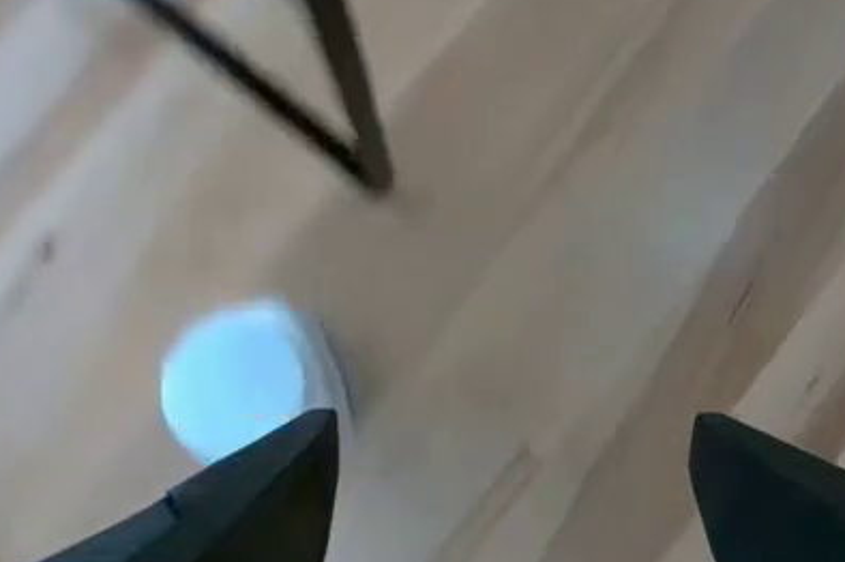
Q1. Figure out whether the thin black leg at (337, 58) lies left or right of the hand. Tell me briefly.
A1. Left, no doubt.

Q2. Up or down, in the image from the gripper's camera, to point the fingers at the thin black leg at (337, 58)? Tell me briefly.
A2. Go up.

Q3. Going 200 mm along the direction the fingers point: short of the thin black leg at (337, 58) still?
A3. No

